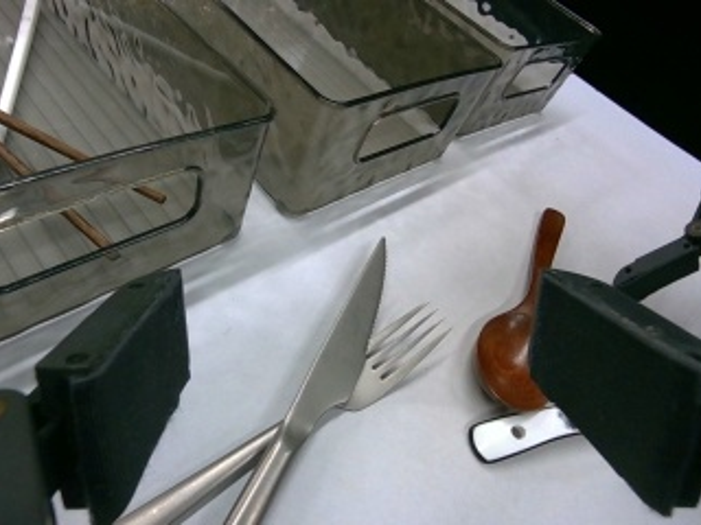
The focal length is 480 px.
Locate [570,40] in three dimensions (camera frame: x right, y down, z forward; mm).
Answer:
(170, -173, 378)

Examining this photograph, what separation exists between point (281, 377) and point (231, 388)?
0.022 metres

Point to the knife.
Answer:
(340, 362)

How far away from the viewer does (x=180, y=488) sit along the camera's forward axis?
162mm

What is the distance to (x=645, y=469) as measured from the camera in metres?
0.075

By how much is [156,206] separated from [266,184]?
6.1 cm

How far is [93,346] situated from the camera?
0.067 meters

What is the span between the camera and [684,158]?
50.9 cm

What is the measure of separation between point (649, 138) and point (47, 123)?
0.547m

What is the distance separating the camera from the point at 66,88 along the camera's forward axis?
0.861ft

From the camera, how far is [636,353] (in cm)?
7.5

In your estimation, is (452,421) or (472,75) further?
(472,75)

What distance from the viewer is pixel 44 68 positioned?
0.873 ft

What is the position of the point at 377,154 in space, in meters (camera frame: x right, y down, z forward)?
(0.015, -0.062, 0.275)

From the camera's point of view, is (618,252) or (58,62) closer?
(58,62)

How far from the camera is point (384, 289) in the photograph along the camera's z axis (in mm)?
255

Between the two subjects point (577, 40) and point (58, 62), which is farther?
point (577, 40)

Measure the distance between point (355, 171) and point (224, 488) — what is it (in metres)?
0.175
